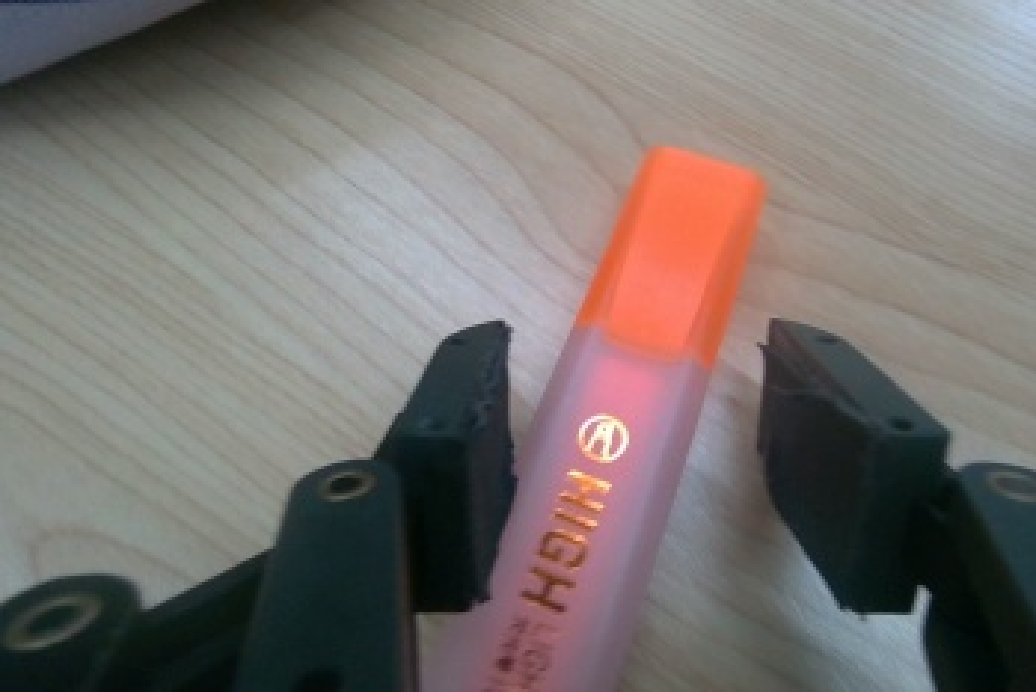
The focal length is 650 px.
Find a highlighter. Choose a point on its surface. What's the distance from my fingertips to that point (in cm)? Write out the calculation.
Where the fingertips would meet: pixel (631, 372), depth ~ 11.2 cm
Highlighter: pixel (636, 381), depth ~ 8.8 cm
Forward = object depth - fingertip depth = 8.8 - 11.2 = -2.4 cm
Right of the fingertips ~ -0.1 cm
Down from the fingertips ~ 0.0 cm
Total distance = sqrt(forward**2 + right**2 + down**2) = sqrt((-2.4)**2 + (-0.1)**2 + 0.0**2) = 2.4 cm
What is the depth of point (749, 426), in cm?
11.2
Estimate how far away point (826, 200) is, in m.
0.13
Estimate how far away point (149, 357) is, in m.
0.12
